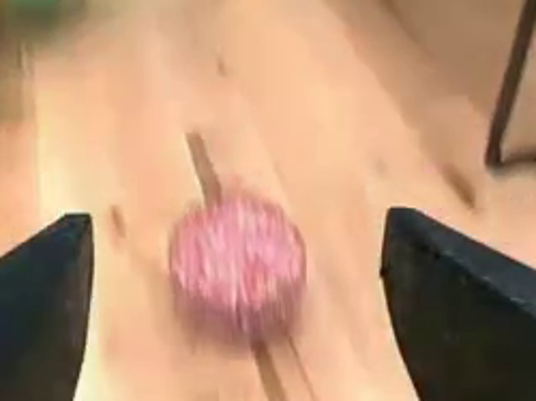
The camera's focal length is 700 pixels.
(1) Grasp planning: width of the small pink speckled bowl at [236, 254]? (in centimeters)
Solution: 6 centimetres
